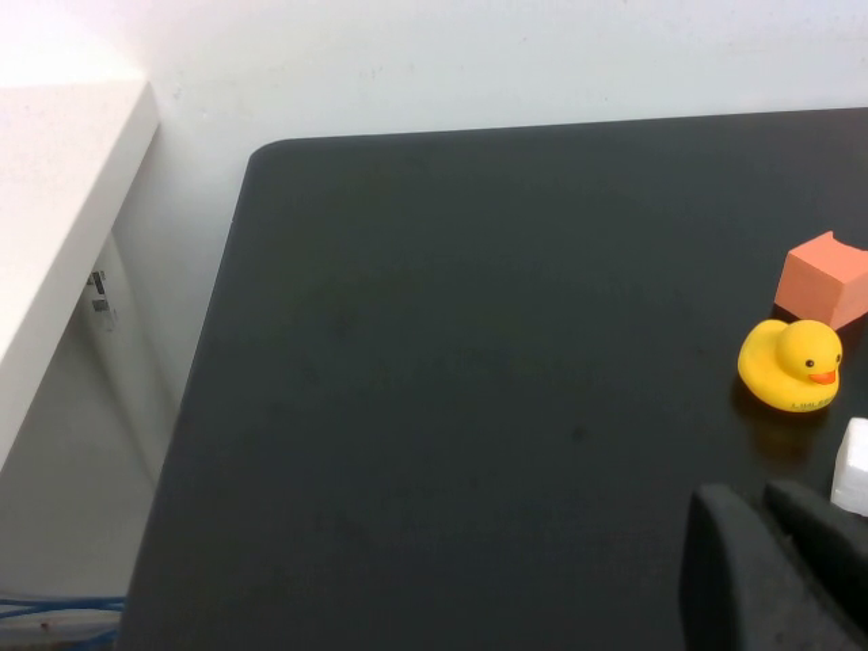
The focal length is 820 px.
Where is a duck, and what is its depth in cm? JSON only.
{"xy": [788, 360], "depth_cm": 41.7}
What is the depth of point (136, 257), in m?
0.74
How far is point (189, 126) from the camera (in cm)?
66.5
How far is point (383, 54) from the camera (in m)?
0.63
